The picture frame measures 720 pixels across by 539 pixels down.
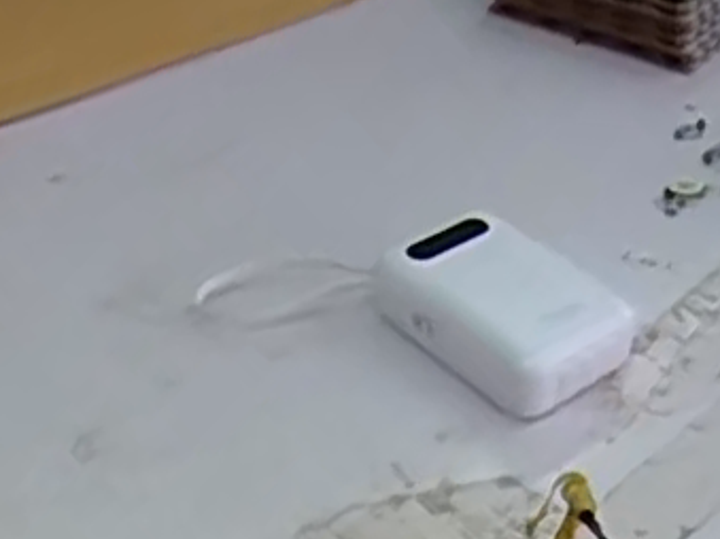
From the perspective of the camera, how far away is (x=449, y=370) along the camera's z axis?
534 millimetres

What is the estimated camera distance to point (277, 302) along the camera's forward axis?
58.4 centimetres

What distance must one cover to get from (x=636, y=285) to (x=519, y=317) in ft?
0.316

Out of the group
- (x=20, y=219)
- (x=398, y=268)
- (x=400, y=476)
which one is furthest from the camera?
(x=20, y=219)

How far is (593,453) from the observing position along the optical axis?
1.641 feet

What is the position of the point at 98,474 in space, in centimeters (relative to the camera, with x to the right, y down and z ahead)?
(-10.1, 8.1, 50.7)

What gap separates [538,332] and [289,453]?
11.2 cm

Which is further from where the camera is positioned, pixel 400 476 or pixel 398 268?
pixel 398 268

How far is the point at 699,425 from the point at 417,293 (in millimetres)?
132

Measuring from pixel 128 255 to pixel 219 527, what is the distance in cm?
20.7

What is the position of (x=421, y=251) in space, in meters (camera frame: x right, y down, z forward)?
(0.028, -0.008, 0.559)

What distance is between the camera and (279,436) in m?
0.520

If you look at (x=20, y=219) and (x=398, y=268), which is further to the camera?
(x=20, y=219)

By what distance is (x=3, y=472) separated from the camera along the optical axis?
20.00 inches

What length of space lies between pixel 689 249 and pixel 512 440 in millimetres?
158

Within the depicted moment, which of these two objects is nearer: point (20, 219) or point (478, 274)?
point (478, 274)

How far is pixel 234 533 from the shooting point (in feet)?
1.576

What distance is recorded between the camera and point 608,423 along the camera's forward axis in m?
0.514

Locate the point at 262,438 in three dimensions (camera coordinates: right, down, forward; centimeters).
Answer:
(-3.9, 6.9, 52.0)

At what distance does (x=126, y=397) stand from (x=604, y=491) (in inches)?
8.06

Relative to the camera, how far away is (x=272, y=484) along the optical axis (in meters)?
0.500

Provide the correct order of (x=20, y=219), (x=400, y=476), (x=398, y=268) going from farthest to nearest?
1. (x=20, y=219)
2. (x=398, y=268)
3. (x=400, y=476)

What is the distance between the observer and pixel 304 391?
1.768 ft
